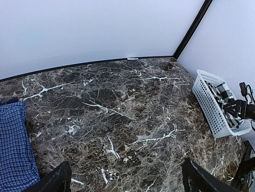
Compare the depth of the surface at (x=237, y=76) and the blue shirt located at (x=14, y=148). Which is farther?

surface at (x=237, y=76)

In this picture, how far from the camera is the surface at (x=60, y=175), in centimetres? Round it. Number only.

7

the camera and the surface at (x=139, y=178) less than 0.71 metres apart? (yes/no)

yes

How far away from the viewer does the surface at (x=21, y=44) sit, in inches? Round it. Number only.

13

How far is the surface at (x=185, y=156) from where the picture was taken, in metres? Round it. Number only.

0.38

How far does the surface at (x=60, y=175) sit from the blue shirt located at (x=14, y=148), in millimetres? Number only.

232

